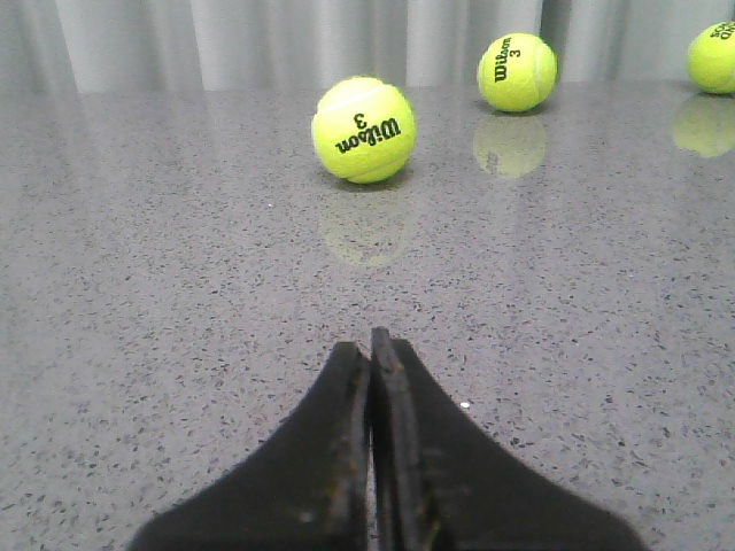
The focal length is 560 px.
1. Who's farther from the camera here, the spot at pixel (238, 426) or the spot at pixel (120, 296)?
the spot at pixel (120, 296)
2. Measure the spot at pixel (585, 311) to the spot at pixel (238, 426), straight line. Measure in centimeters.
15.0 centimetres
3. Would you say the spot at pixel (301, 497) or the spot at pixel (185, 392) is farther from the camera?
the spot at pixel (185, 392)
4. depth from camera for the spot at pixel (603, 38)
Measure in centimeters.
62.2 centimetres
